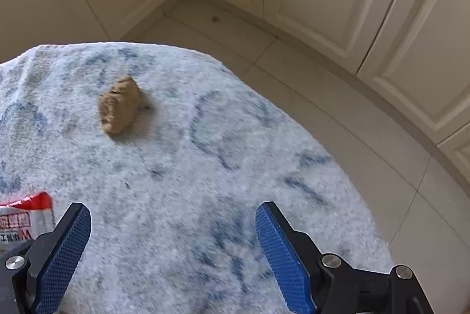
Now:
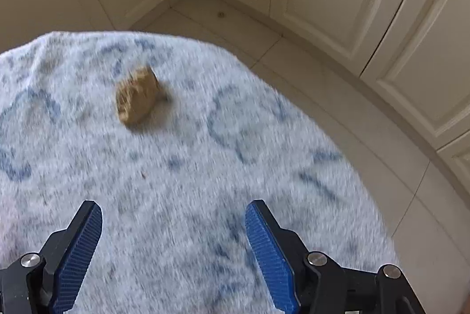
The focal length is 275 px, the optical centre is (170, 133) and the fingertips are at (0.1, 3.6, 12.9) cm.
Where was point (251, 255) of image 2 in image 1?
[238, 262]
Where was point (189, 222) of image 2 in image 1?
[173, 231]
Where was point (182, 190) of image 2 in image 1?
[166, 199]
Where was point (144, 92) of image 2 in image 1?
[126, 102]
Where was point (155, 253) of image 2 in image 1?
[141, 262]
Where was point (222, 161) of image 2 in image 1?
[205, 168]
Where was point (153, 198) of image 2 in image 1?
[137, 208]
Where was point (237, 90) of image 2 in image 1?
[220, 96]
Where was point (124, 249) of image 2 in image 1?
[111, 259]
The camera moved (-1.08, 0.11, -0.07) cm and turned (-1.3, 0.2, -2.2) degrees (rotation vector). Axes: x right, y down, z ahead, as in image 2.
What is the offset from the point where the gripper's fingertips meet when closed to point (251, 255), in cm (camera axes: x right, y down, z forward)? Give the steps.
Match in image 1: (238, 262)
Lens distortion: too large to triangulate
Depth by eye ≈ 12.9 cm
Right of the camera ≈ 4.2 cm
Down from the camera ≈ 6.4 cm
From the fingertips = (right, down, depth) − fingertips = (4.2, 6.4, 12.9) − (0.1, 3.6, 12.9) = (4.1, 2.8, 0.0) cm
Between the fingers? no
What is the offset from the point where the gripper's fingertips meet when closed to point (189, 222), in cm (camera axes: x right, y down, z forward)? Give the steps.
Match in image 1: (173, 231)
Lens distortion: small
Without the rotation = (173, 231) rotated by (1.3, -0.2, 2.2) degrees = (168, 224)
Disparity in x = 168 − 189 = -21 px
Pixels from centre = 168 − 170 = -2 px
Depth = (focal length × move right − pixels from centre × move ahead) / disparity = (275 × (-1.08) − (-2) × (-0.07)) / (-21) = (-297 − 0.14) / (-21) = -297.14 / (-21) = 14.1 cm
Right of the camera ≈ 1.0 cm
Down from the camera ≈ 4.8 cm
From the fingertips = (right, down, depth) − fingertips = (1.0, 4.8, 14.1) − (0.1, 3.6, 12.9) = (0.9, 1.2, 1.2) cm
Between the fingers? maybe
